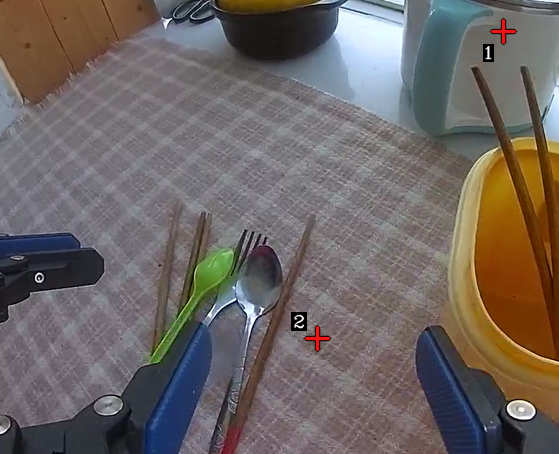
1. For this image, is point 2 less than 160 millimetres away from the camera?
No
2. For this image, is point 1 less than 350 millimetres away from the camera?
Yes
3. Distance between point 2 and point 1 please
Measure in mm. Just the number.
275
